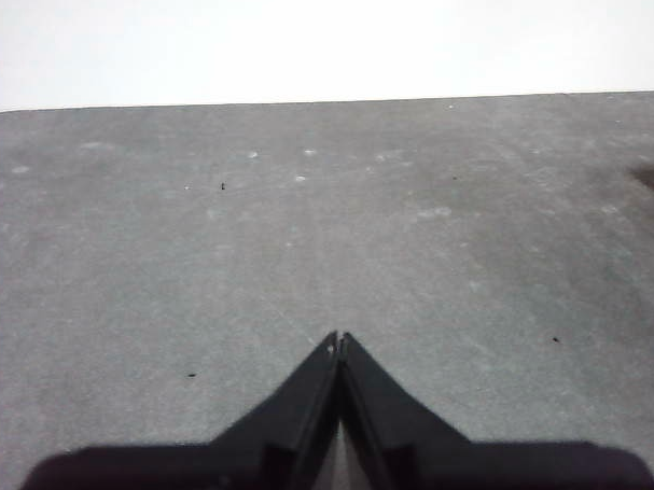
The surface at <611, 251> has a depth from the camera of 38.0 cm.
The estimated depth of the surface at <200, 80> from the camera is 67.9 cm.
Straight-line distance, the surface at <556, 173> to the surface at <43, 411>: 48.2 cm.
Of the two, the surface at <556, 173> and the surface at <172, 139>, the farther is the surface at <172, 139>.
